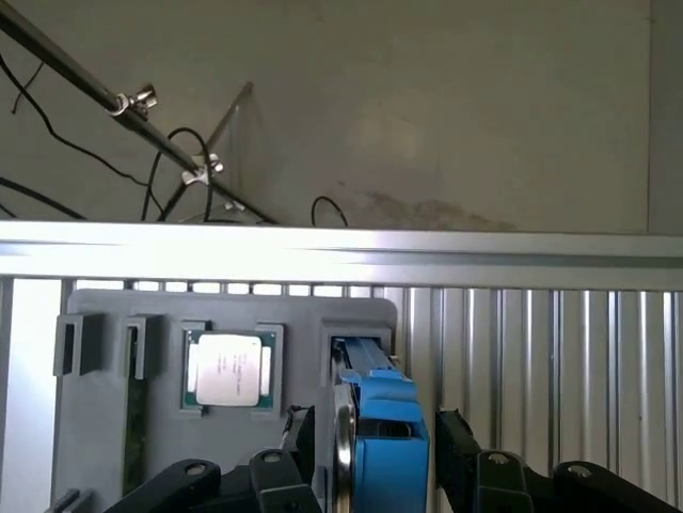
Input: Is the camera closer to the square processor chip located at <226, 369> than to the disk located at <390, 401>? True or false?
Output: false
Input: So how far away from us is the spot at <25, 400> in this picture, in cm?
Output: about 26.3 centimetres
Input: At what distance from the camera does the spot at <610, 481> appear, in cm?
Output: about 8.9 centimetres
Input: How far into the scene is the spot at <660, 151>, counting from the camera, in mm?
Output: about 1130 millimetres
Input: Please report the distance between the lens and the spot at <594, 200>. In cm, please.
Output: about 114.7 centimetres
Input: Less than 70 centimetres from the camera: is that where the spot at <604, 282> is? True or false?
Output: true
